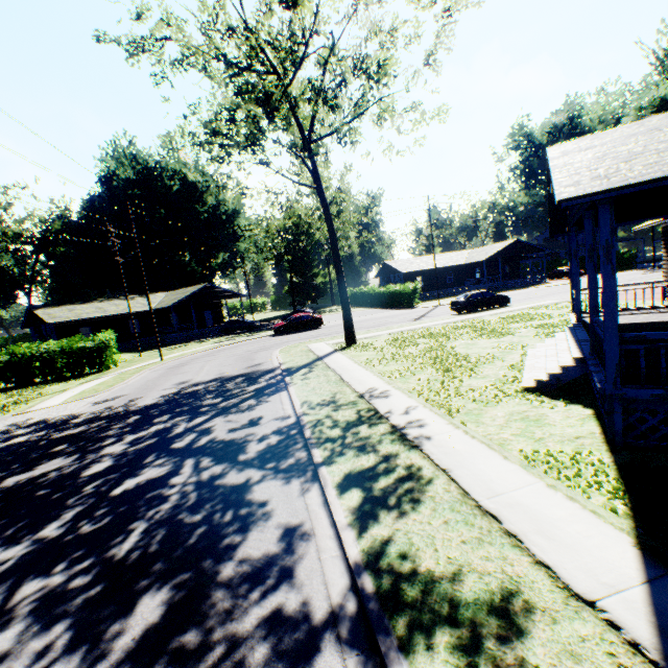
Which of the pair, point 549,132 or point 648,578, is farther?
point 549,132

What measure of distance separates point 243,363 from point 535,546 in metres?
17.8

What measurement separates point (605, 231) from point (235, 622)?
786 centimetres

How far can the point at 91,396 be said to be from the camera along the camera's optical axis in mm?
16953

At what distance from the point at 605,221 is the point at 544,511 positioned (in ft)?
15.7

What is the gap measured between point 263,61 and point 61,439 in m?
17.5

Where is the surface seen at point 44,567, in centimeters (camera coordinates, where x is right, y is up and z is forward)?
(-451, -363, 520)

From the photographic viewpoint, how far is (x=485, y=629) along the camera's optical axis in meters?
3.26

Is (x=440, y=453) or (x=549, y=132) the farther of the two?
(x=549, y=132)

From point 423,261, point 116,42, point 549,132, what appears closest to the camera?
point 116,42

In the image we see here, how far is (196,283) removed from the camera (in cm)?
5791

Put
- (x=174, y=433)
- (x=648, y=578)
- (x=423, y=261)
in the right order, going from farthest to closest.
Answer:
(x=423, y=261), (x=174, y=433), (x=648, y=578)

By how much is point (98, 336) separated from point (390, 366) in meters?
24.7

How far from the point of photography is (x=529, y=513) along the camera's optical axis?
4.69m

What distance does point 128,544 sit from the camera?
17.9 feet

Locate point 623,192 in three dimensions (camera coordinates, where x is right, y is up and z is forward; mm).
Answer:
(4394, 2145, 5066)

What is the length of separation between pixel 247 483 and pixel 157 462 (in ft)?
10.1

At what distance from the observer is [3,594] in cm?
477

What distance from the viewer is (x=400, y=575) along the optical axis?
4000mm

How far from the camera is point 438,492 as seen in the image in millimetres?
5422

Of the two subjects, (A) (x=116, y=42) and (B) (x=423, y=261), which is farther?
(B) (x=423, y=261)

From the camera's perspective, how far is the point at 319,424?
351 inches

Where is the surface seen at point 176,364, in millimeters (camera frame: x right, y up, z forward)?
(-11016, -2159, 23422)
